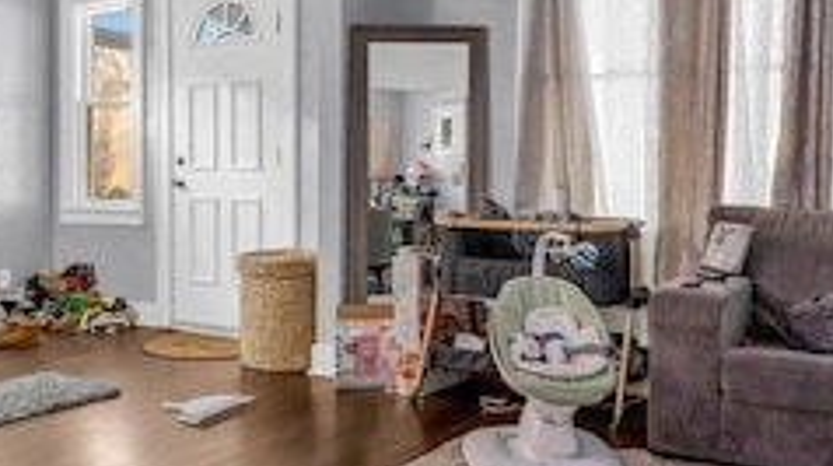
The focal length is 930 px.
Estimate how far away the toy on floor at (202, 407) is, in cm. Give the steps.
Endpoints: (166, 413), (254, 399)
Physical size: about 34.6 cm
Size in the image = sqrt((254 - 166)^2 + (413 - 399)^2) = 89 px
Depth = focal length * physical size / size in the image = 930 * 34.6 / 89 = 361.6 cm
